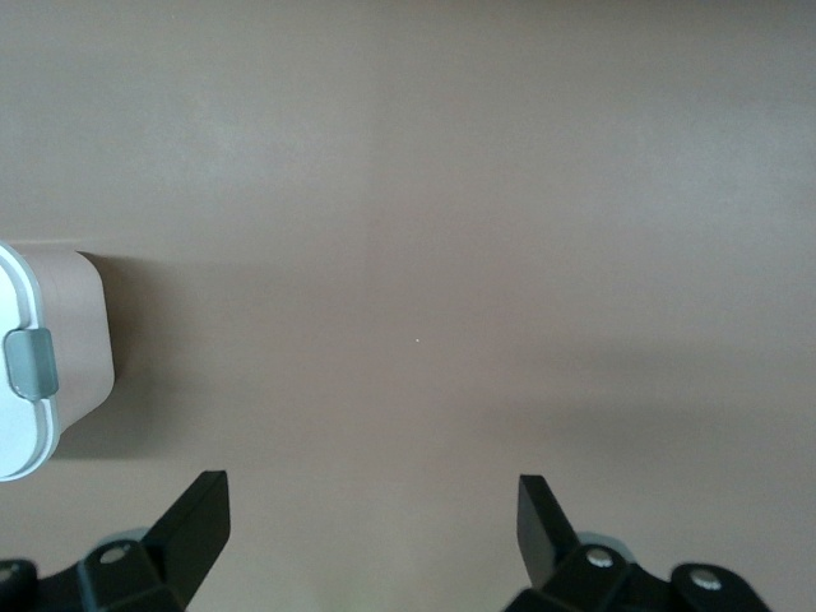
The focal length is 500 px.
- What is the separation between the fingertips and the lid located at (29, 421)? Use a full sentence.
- The gap between the jaw tips and the lid located at (29, 421) is about 442 mm.
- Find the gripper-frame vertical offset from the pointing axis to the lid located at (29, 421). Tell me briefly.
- Go 76 mm down.
